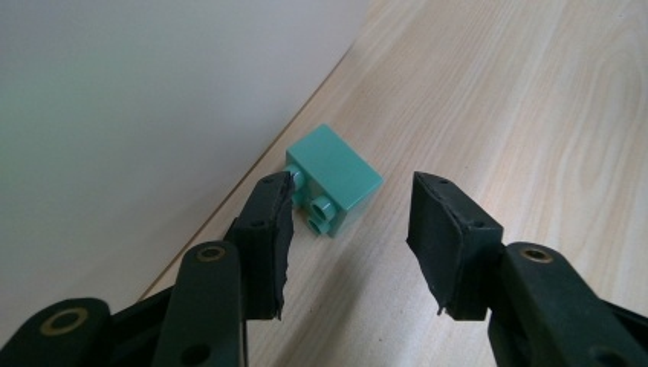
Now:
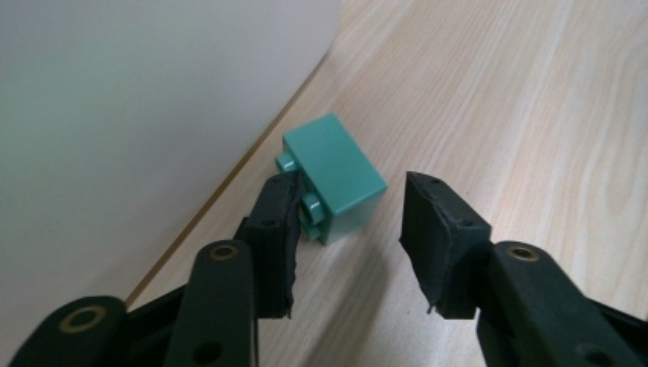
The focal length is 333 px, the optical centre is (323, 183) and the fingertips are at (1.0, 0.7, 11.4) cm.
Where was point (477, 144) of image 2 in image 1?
[475, 128]
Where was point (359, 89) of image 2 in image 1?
[377, 77]
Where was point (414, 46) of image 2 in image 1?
[424, 43]
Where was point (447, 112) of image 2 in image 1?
[450, 100]
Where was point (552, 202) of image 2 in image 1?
[535, 178]
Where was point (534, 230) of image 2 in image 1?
[520, 198]
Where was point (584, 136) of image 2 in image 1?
[564, 126]
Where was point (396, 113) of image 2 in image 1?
[408, 100]
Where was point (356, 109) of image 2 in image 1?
[375, 93]
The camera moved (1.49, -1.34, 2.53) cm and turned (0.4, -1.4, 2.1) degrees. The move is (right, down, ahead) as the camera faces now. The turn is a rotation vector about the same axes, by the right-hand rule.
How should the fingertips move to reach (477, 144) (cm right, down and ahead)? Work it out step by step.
In image 1: (475, 128)
Lens distortion: small
Corrected for the turn = (475, 128) rotated by (-0.4, 1.4, -2.1) degrees = (483, 124)
Parallax in y = 124 - 144 = -20 px
Pixels from centre = 124 - 183 = -59 px
Depth = (focal length * move down - pixels from centre * move ahead) / parallax = (333 * (-1.34) - (-59) * 2.53) / (-20) = (-446.22 - (-149.27)) / (-20) = -296.95 / (-20) = 14.8 cm
Right of the camera = (x - centre x) * depth / focal length = (477 - 323) * 14.8 / 333 = 6.8 cm
Down from the camera = (y - centre y) * depth / focal length = (144 - 183) * 14.8 / 333 = -1.7 cm
Offset = (right, down, depth) - fingertips = (6.8, -1.7, 14.8) - (1.0, 0.7, 11.4) = (5.8, -2.4, 3.4) cm
Would closing now pinch that exact spot? no
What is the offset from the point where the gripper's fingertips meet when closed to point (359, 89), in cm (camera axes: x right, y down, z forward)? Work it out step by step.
In image 1: (377, 77)
Lens distortion: small
Corrected for the turn = (377, 77) rotated by (-0.4, 1.4, -2.1) degrees = (381, 77)
Parallax in x = 381 - 359 = 22 px
Pixels from centre = 381 - 323 = 58 px
Depth = (focal length * move right - pixels from centre * move ahead) / parallax = (333 * 1.49 - 58 * 2.53) / 22 = (496.17 - 146.74) / 22 = 349.43 / 22 = 15.9 cm
Right of the camera = (x - centre x) * depth / focal length = (359 - 323) * 15.9 / 333 = 1.7 cm
Down from the camera = (y - centre y) * depth / focal length = (89 - 183) * 15.9 / 333 = -4.5 cm
Offset = (right, down, depth) - fingertips = (1.7, -4.5, 15.9) - (1.0, 0.7, 11.4) = (0.7, -5.2, 4.5) cm
Would closing now pinch that exact spot? no
